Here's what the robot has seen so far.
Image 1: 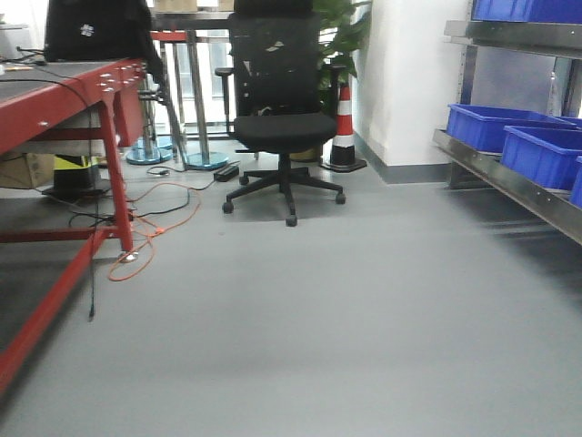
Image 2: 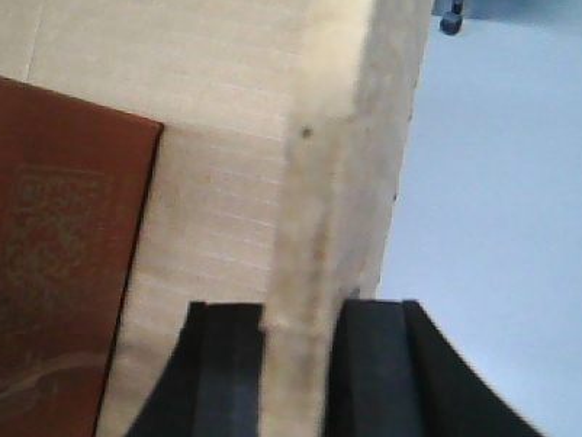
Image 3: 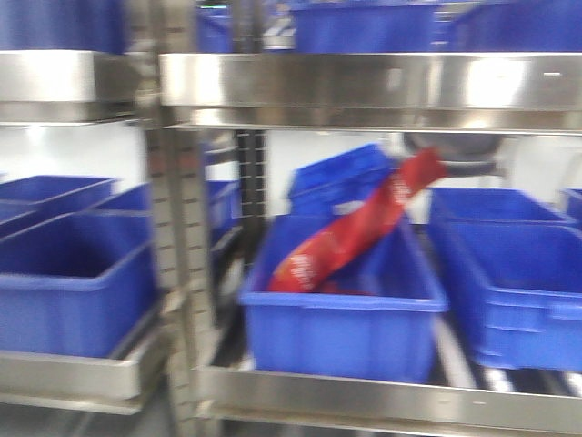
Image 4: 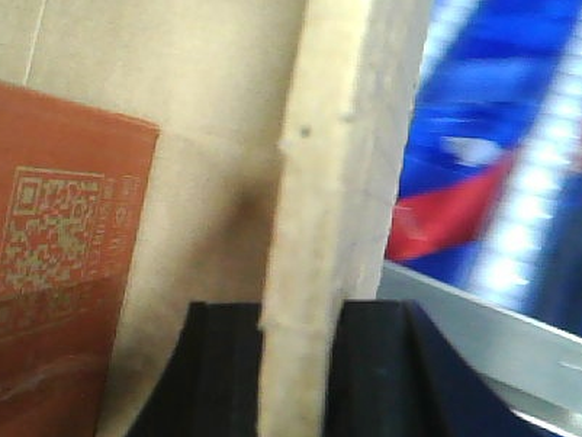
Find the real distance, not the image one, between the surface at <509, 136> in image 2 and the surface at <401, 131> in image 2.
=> approx 1.110 m
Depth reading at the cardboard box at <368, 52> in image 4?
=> I'd say 0.081 m.
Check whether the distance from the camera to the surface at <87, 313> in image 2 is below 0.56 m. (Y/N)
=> Y.
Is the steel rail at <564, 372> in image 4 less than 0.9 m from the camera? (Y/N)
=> Y.
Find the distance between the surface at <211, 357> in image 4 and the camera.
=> 0.096 m or so.
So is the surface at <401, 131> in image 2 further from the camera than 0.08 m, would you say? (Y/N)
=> Y.
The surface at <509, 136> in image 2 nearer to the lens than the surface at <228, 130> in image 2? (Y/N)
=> N.
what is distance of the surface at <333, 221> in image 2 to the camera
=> Maybe 0.082 m.
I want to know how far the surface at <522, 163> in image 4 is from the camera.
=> About 0.550 m from the camera.
